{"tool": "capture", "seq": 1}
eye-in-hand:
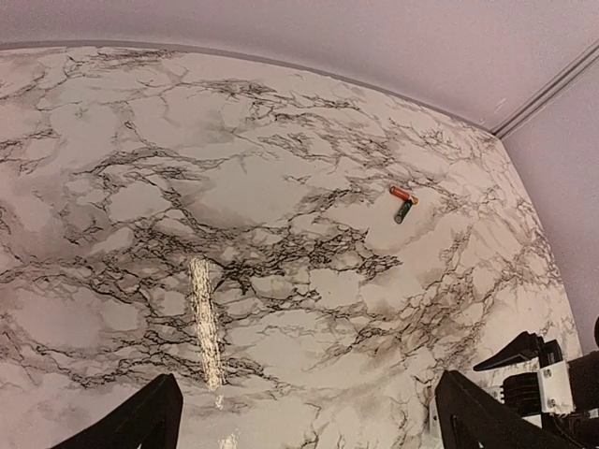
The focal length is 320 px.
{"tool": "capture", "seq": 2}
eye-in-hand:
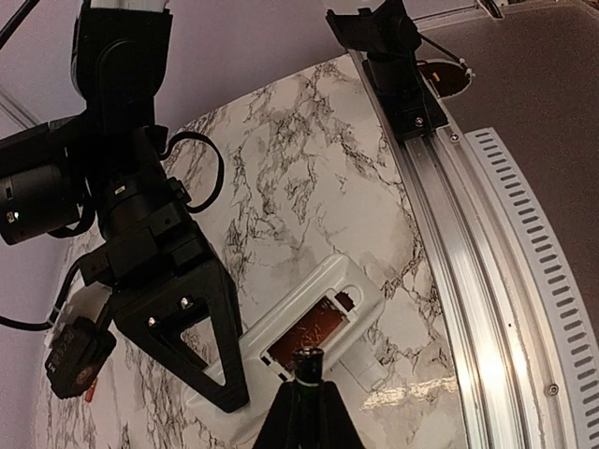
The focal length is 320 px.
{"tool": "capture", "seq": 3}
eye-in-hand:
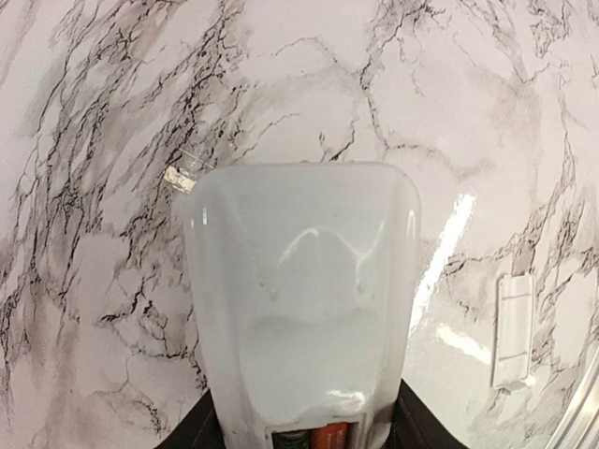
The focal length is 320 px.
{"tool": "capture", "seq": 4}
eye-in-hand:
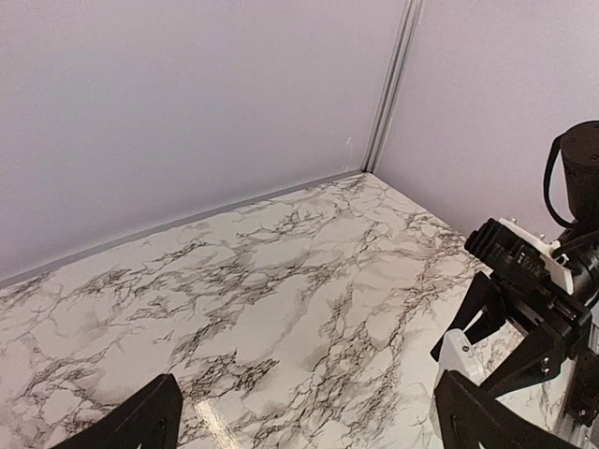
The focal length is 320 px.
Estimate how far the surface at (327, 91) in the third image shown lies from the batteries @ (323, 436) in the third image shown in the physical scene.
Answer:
128 millimeters.
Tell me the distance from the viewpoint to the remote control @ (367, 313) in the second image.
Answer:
179 millimeters.
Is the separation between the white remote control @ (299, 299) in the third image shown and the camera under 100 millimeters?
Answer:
Yes.
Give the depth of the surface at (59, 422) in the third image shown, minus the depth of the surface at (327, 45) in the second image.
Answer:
-414 millimeters.
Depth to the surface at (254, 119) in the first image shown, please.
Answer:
362 millimeters.
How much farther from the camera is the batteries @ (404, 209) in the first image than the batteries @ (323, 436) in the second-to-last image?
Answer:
333 millimeters.
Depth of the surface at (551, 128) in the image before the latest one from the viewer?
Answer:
134 millimeters.
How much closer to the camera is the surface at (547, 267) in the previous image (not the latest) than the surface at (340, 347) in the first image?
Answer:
154 millimeters.
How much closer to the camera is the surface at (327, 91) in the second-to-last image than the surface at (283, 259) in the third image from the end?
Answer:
209 millimeters.
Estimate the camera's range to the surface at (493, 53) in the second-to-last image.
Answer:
136 millimeters.
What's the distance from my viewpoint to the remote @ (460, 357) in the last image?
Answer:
188 millimeters.
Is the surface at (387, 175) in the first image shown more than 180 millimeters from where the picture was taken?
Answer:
Yes.
